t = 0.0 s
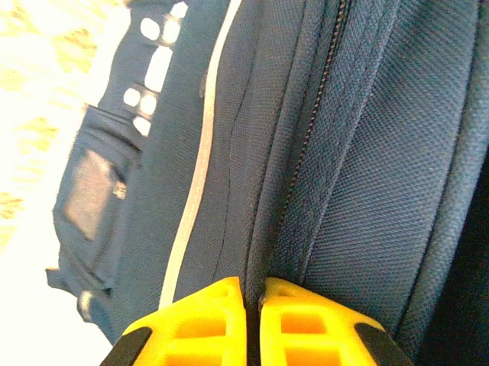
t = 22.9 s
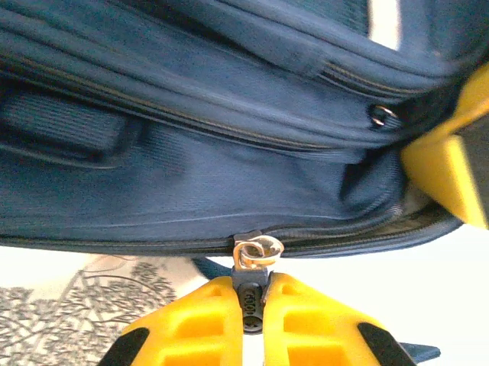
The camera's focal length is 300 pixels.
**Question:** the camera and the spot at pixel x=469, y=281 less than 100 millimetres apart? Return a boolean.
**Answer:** false

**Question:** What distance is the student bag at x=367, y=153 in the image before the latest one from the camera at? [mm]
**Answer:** 75 millimetres

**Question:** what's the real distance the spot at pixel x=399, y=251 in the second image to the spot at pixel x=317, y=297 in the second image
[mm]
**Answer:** 101 millimetres

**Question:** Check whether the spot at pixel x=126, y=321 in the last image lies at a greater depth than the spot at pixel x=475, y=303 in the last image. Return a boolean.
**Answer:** false

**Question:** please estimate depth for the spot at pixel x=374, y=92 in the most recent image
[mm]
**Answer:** 97 millimetres

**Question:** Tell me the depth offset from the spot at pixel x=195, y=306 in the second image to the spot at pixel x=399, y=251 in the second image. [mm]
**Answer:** 83 millimetres

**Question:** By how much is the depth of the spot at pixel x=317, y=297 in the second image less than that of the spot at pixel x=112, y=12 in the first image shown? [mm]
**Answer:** 326 millimetres

